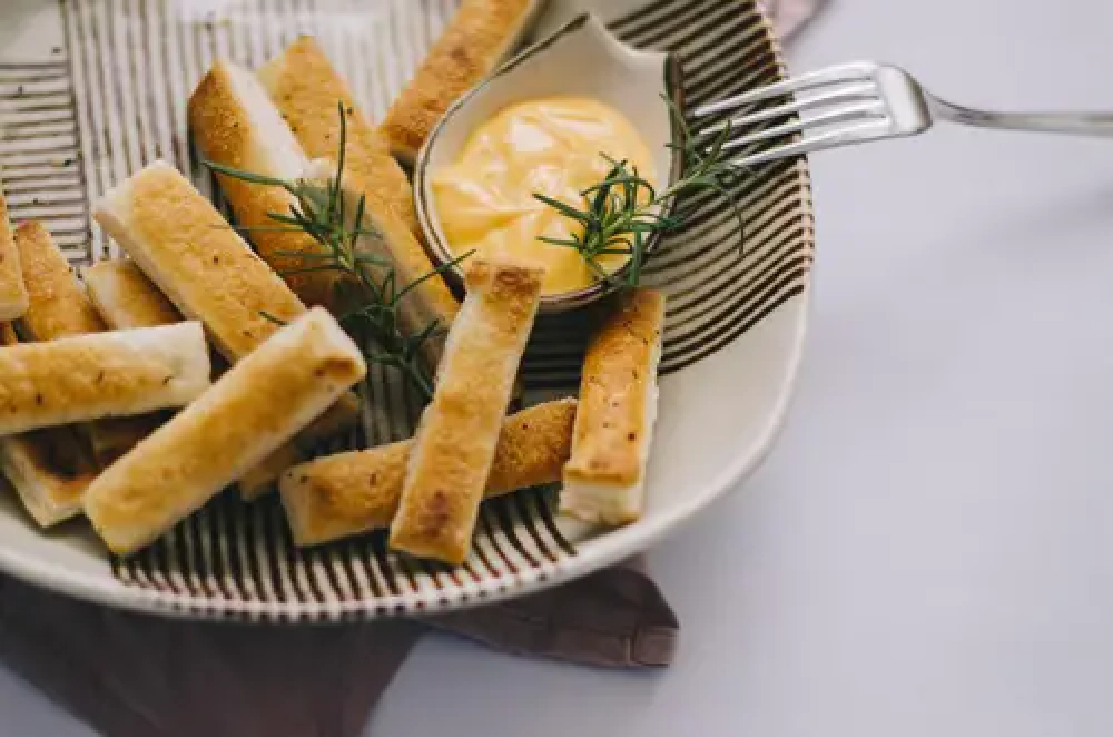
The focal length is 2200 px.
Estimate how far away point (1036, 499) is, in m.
0.571
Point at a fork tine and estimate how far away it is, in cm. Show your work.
Position in the image: (791, 87)
Edge pixels: (693, 112), (873, 65)
Apparent size = sqrt((873 - 693)**2 + (112 - 65)**2) = 186 px
True size ~ 4.9 cm
Distance = focal length * true size / apparent size = 2200 * 4.9 / 186 = 58.0 cm
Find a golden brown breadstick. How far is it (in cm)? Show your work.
Position in the image: (203, 266)
Edge pixels: (125, 181), (350, 426)
Apparent size = sqrt((350 - 125)**2 + (426 - 181)**2) = 333 px
True size ~ 7.7 cm
Distance = focal length * true size / apparent size = 2200 * 7.7 / 333 = 50.9 cm
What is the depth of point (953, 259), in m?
0.606
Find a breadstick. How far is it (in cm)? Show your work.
Position in the image: (361, 174)
Edge pixels: (288, 47), (446, 328)
Apparent size = sqrt((446 - 288)**2 + (328 - 47)**2) = 322 px
True size ~ 8.1 cm
Distance = focal length * true size / apparent size = 2200 * 8.1 / 322 = 55.3 cm
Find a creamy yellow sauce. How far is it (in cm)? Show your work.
Position in the image: (530, 170)
Edge pixels: (452, 248), (619, 114)
Apparent size = sqrt((619 - 452)**2 + (248 - 114)**2) = 214 px
True size ~ 5.4 cm
Distance = focal length * true size / apparent size = 2200 * 5.4 / 214 = 55.5 cm
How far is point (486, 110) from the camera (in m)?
0.567
